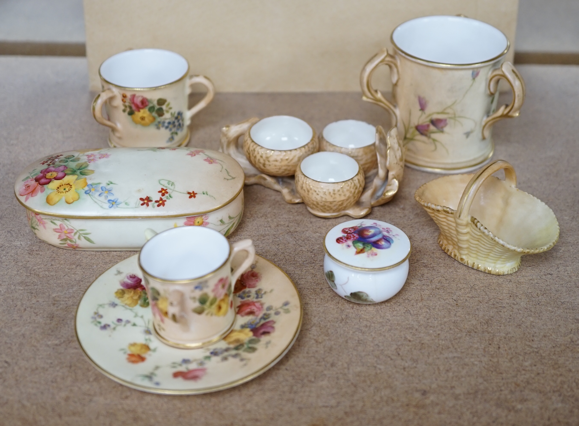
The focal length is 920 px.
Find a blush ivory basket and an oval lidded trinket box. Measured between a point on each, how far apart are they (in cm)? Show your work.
Blush ivory basket: pixel (489, 219), depth ≈ 48.8 cm
Oval lidded trinket box: pixel (129, 195), depth ≈ 46.3 cm
Difference across the image ≈ 18.7 cm
Depth difference = 48.8 - 46.3 = 2.5 cm
Total distance = √(difference across the image² + depth difference²) = √(18.7² + 2.5²) = 18.9 cm
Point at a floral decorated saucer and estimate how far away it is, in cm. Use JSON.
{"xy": [176, 367], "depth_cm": 40.1}
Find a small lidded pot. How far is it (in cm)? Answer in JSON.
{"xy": [366, 260], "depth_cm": 43.5}
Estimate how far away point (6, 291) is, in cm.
45.5
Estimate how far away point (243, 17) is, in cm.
61.4
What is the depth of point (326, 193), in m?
0.490
